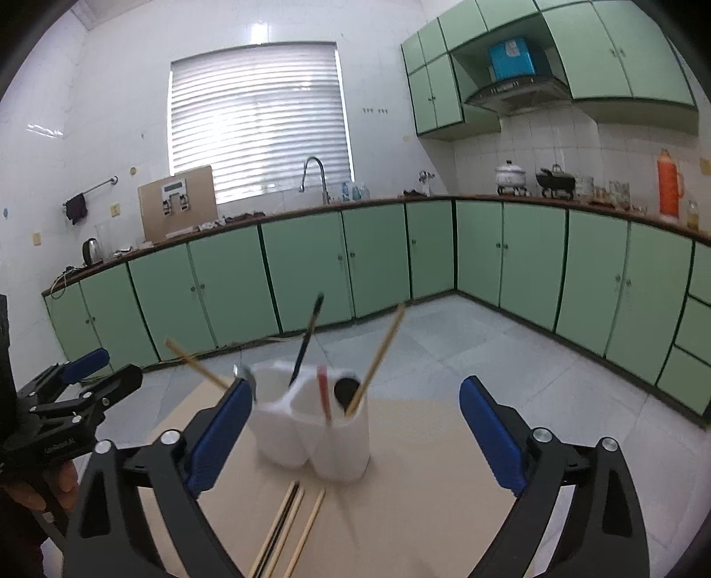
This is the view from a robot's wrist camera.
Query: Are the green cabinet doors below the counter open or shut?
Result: The green cabinet doors below the counter are shut.
Query: What's the camera depth reading for the spot at column 319, row 338 in m?
Result: 1.69
Query: For this image, determine the depth of the spot at column 160, row 143. Use m.
Result: 1.41
Query: Identify the one closer to the camera: the white two-compartment holder seen at column 311, row 436 or the spot at column 470, row 203.
Result: white two-compartment holder seen at column 311, row 436
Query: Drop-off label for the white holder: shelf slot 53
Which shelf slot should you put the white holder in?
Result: The white holder should go in shelf slot 53.
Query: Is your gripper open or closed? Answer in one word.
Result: Open
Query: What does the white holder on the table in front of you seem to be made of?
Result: Smooth white plastic
